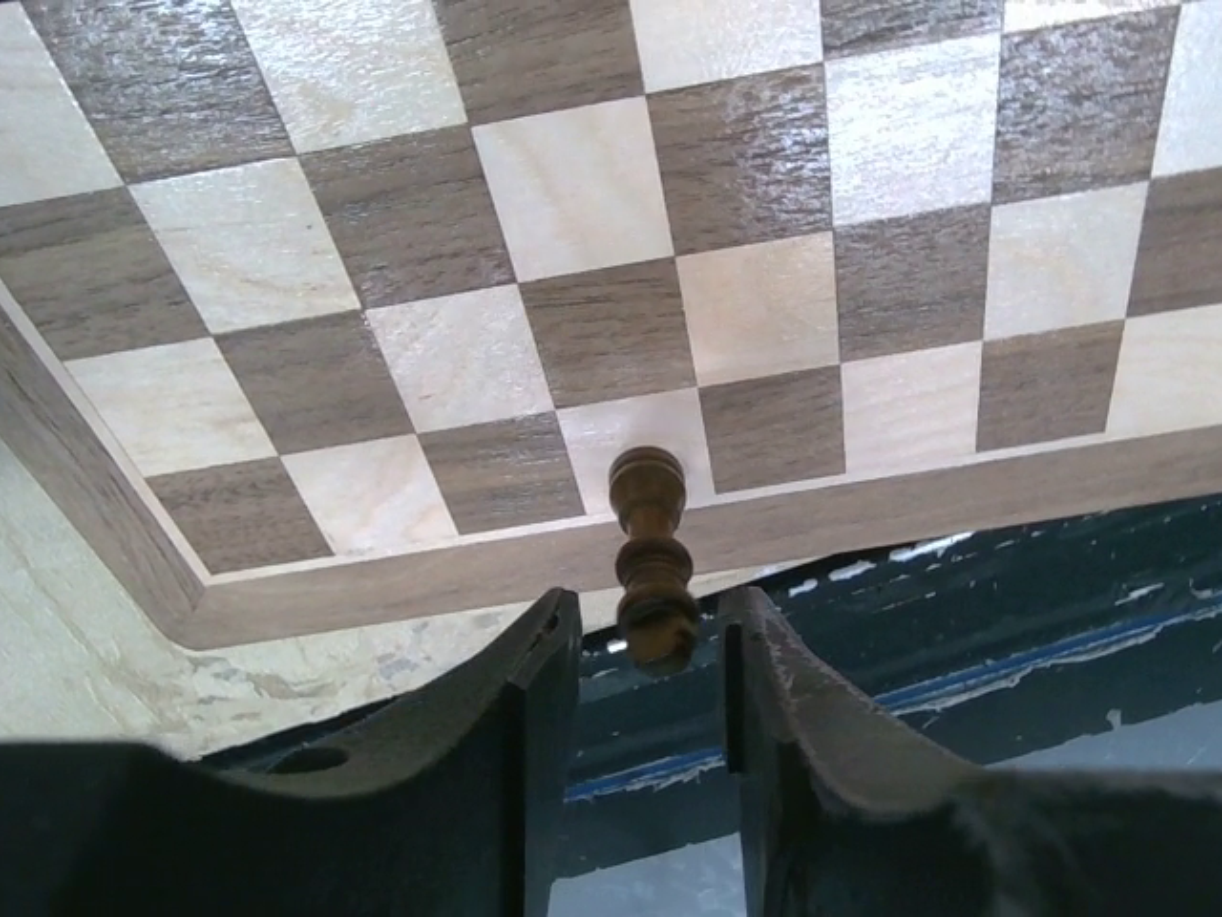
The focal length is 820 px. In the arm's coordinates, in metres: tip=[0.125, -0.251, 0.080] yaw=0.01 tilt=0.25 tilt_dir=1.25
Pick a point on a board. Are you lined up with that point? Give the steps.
Board: at (384, 253)
Where the gripper would land: (660, 600)
Offset right in the picture ≈ -0.048 m
Offset up in the picture ≈ 0.050 m
Picture right, in the arm's axes = (cos(yaw), sin(yaw)) = (cos(0.01), sin(0.01)) = (1.000, 0.010)
Picture up, in the arm's axes = (-sin(yaw), cos(yaw)) = (-0.010, 1.000)
Move = offset right × picture right + offset up × picture up = -0.048 × (1.000, 0.010) + 0.050 × (-0.010, 1.000) = (-0.049, 0.050) m
Goal = tip + move = (0.125, -0.251) + (-0.049, 0.050) = (0.076, -0.201) m
Length of the move = √((-0.049)² + 0.050²) = 0.070 m
Lined up (within 0.02 m)? 0.070 ≥ 0.02, so no
